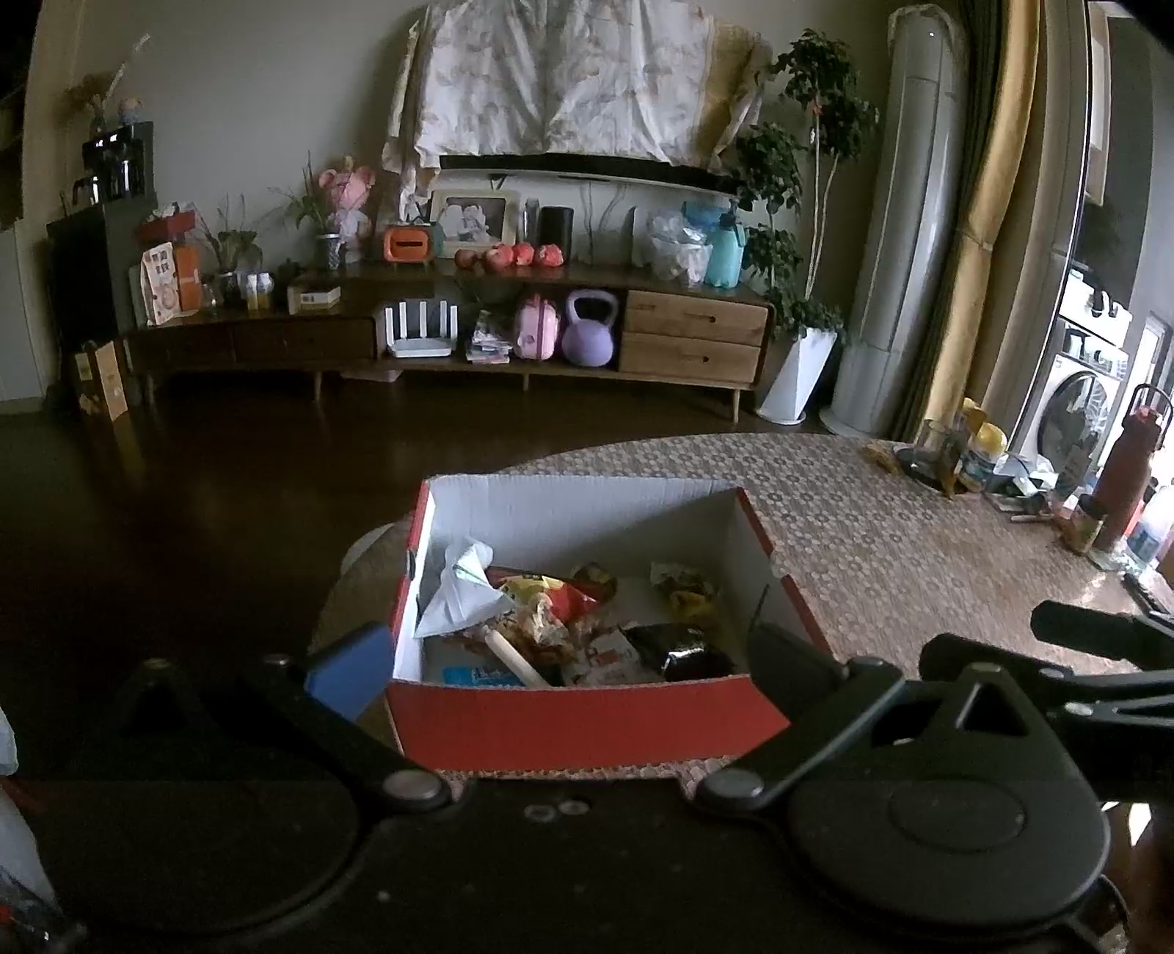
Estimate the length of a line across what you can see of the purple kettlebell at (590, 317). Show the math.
Physical size: about 26.9 cm
Endpoints: (585, 367), (594, 289)
Size in pixels = sqrt((594 - 585)^2 + (367 - 289)^2) = 79 px
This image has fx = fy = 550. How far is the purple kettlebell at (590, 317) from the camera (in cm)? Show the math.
Distance = focal length * physical size / size in pixels = 550 * 26.9 / 79 = 187.3 cm
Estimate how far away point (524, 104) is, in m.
1.504
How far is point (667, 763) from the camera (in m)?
0.357
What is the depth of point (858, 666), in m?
0.095
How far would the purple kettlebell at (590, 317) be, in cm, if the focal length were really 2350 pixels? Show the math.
Distance = focal length * physical size / size in pixels = 2350 * 26.9 / 79 = 800.2 cm
